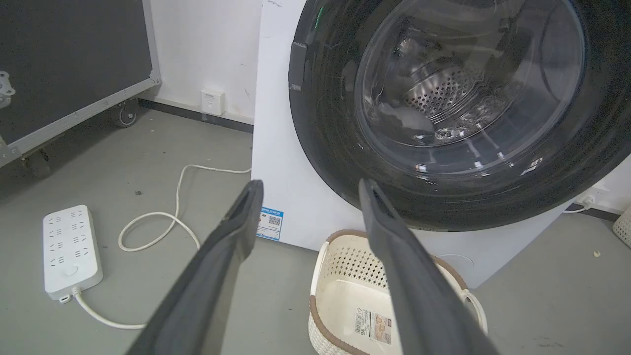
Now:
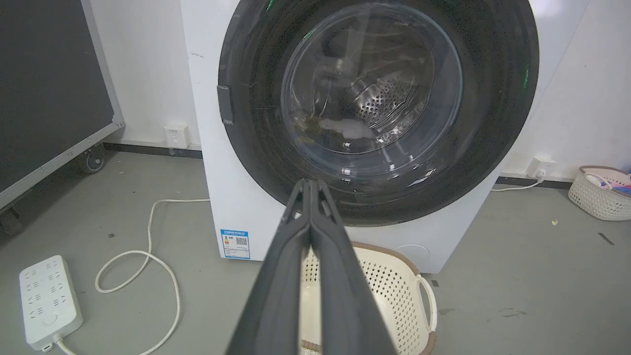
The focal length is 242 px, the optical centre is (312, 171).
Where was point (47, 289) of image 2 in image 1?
[70, 239]
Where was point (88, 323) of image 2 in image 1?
[108, 279]
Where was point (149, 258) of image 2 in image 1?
[175, 222]
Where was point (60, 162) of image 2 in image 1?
[95, 110]
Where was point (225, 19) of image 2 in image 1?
out of view
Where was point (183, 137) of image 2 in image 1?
[218, 104]
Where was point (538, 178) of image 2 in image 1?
[585, 204]
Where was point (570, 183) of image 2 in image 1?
[617, 215]
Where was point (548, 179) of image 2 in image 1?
[595, 207]
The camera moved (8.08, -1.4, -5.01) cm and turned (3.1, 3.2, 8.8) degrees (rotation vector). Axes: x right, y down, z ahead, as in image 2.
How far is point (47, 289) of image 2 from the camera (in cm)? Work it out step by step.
In image 1: (70, 239)
Lens distortion: too large to triangulate
Depth by eye ≈ 54.3 cm
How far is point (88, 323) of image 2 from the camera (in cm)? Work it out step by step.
In image 1: (108, 279)
Lens distortion: too large to triangulate
Depth by eye ≈ 51.9 cm
